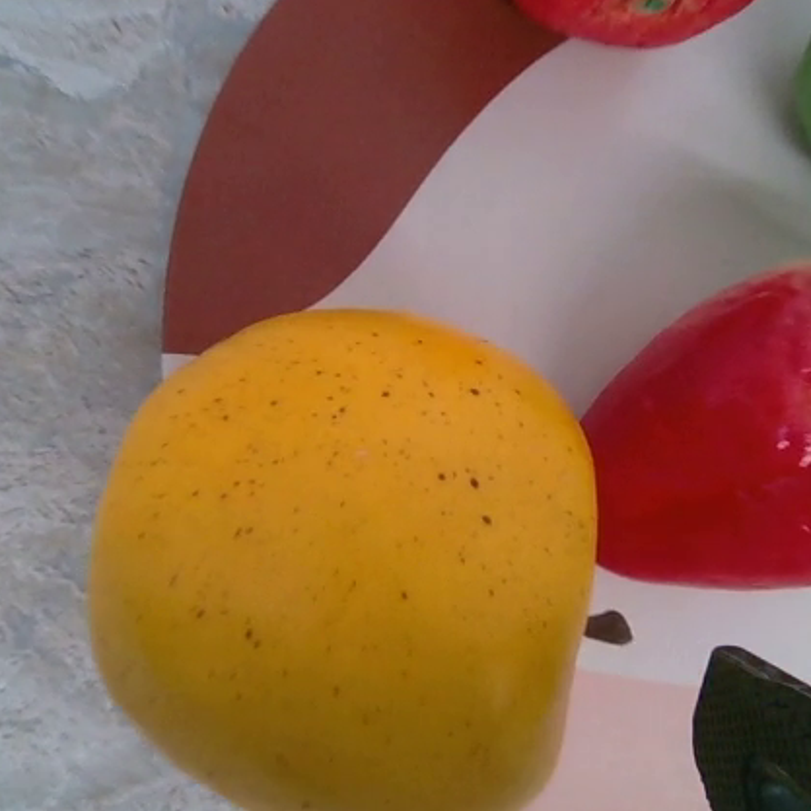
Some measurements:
Operator: In the gripper's own frame, what is the left/right and up/down move toward the red fruit at 773,448?
Robot: right by 8cm and up by 1cm
Operator: Where does the red-white-pink plate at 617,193 lie vertically with respect to the gripper's line of approach, according to the wrist camera?
Robot: up by 4cm
Operator: what sideways move puts the gripper in line with the red-white-pink plate?
Robot: right by 7cm
Operator: Along the approach axis only, how far from the fingertips to the red-white-pink plate?
Robot: roughly 11cm
Operator: Determine whether the dark-speckled yellow-orange fruit at 345,572 is within 4cm of the end-effector fingertips. (Y/N)
Robot: Y
